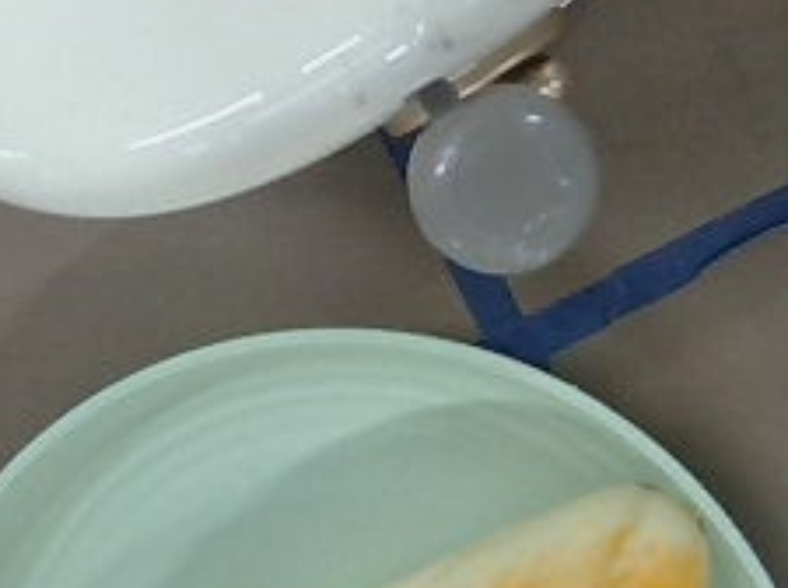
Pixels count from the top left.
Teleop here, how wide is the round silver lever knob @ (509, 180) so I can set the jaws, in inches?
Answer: About 1.0 inches.
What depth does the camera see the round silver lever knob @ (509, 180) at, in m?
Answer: Roughly 0.204 meters.
